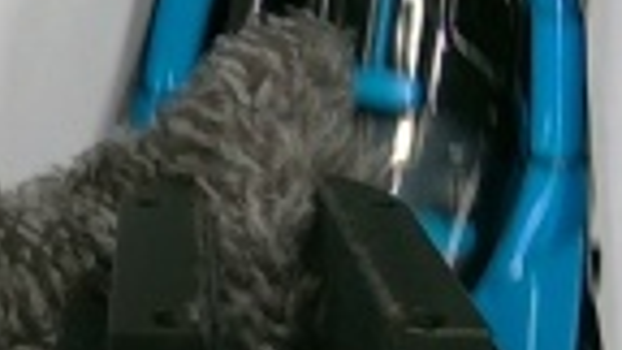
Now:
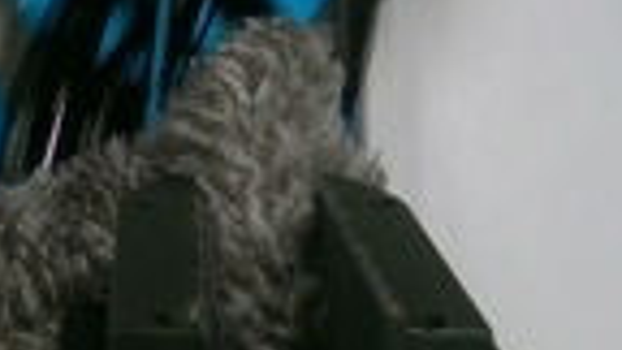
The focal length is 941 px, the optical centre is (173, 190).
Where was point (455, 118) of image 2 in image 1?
out of view
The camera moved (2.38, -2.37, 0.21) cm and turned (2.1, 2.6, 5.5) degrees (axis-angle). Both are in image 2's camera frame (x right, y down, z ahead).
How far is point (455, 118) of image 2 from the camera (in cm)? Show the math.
Match in image 1: out of view, so can't triangulate
Depth ≈ 16.9 cm
